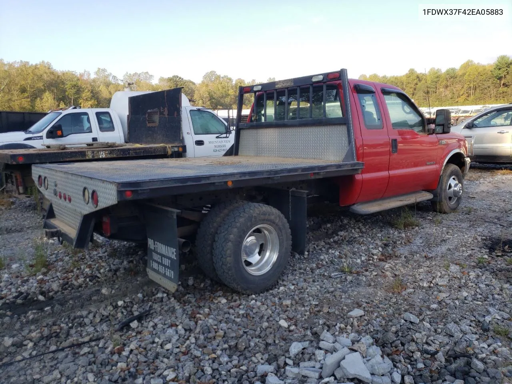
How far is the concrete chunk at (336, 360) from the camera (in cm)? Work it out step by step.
Endpoints: (347, 347), (322, 377)
True span ≈ 25.5 cm
Span in the image = √((347 − 322)² + (377 − 347)²) = 39 px
Focal length ≈ 410 px
Distance from the camera = focal length × true span / span in the image = 410 × 25.5 / 39 = 268.1 cm
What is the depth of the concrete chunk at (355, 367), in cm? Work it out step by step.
Endpoints: (352, 352), (369, 383)
True span ≈ 21.9 cm
Span in the image = √((369 − 352)² + (383 − 352)²) = 35 px
Distance from the camera = focal length × true span / span in the image = 410 × 21.9 / 35 = 256.5 cm
